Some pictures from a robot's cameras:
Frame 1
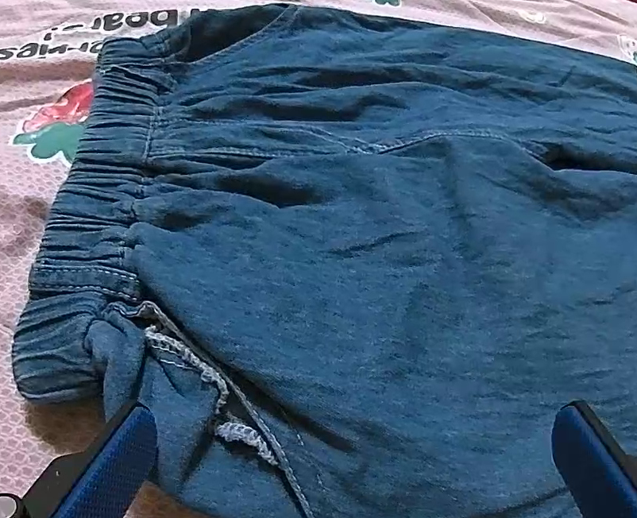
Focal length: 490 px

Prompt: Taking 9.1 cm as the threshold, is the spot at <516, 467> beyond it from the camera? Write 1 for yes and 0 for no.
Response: 1

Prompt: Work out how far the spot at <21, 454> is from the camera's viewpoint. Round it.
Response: That's 13 cm.

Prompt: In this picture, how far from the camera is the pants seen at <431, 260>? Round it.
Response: It's 18 cm away.

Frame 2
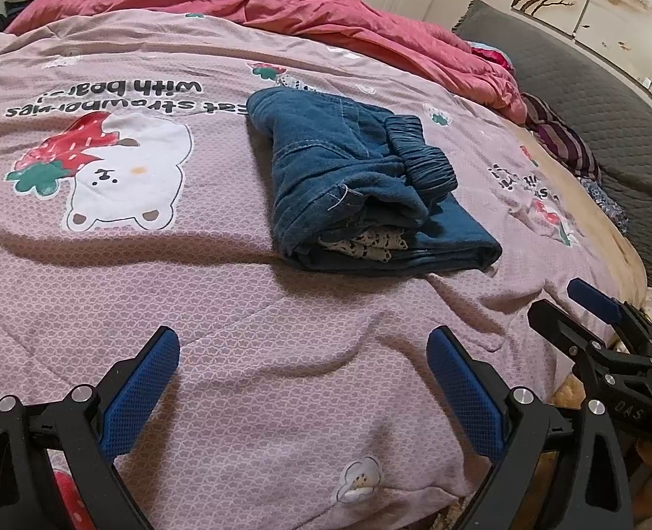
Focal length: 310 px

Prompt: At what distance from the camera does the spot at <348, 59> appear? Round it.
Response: About 49 cm.

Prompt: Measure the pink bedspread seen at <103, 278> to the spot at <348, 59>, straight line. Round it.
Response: It's about 57 cm.

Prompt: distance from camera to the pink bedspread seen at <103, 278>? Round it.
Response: Maybe 12 cm.

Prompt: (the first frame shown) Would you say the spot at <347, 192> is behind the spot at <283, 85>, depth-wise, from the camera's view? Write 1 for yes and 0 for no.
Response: 0

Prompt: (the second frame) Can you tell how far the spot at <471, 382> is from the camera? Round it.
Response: The spot at <471, 382> sits about 8 cm away.

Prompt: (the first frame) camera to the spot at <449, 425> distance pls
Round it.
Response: 14 cm from the camera.

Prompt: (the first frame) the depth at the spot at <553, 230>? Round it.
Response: I'd say 20 cm.

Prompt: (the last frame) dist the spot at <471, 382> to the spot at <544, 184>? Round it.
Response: I'd say 59 cm.

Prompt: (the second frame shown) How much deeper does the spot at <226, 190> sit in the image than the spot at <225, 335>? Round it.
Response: The spot at <226, 190> is farther by 5 cm.

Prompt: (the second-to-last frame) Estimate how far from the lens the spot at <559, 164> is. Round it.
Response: Approximately 23 cm.

